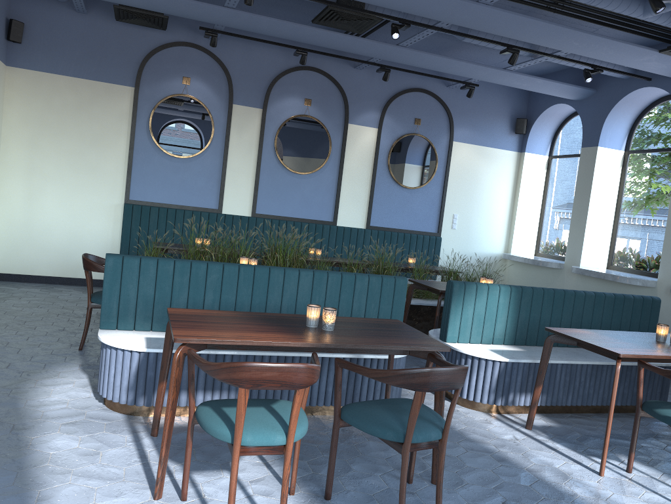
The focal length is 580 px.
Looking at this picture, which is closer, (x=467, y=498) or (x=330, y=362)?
(x=467, y=498)

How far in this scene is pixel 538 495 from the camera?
10.4 feet

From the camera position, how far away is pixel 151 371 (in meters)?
3.56

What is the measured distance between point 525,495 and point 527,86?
20.6 feet

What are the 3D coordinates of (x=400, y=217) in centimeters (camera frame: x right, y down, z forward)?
(101, -54, 909)

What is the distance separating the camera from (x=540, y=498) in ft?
10.3

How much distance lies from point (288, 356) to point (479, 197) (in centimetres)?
647

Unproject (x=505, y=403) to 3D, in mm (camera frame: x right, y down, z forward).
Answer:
(1295, 1155, 4426)

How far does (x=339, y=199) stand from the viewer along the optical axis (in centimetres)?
875

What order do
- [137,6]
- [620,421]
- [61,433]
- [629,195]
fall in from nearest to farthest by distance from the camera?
[61,433]
[620,421]
[137,6]
[629,195]

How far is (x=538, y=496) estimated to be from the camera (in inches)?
125

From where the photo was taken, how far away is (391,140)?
891cm

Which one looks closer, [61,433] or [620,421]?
[61,433]

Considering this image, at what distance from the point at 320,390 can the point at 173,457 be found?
3.70ft

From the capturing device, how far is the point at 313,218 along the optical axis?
28.4 feet

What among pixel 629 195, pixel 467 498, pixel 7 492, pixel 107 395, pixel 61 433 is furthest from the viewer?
pixel 629 195

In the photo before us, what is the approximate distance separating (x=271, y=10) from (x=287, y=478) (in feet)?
22.0

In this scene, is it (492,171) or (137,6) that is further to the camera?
(492,171)

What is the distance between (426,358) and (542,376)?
1425 mm

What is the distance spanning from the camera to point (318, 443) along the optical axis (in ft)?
11.6

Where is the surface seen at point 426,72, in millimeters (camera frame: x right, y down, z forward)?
(1411, -2766, 8970)

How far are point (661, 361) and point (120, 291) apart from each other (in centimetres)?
359

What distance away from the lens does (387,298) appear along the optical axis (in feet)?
14.7
